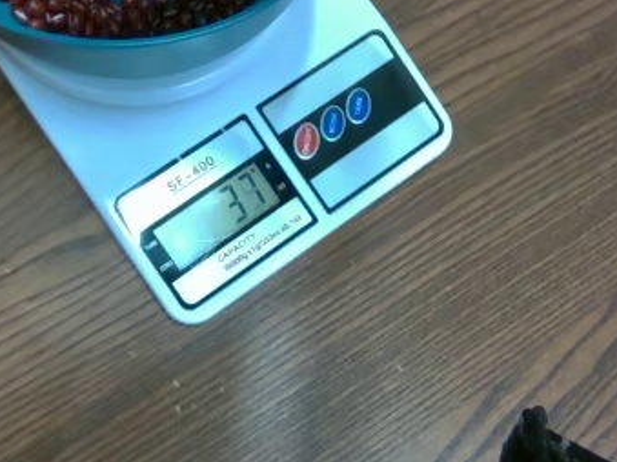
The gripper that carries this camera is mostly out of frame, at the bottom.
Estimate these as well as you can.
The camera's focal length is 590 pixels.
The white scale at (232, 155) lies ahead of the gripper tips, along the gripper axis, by 17 cm.
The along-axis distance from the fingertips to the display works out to 16 cm.
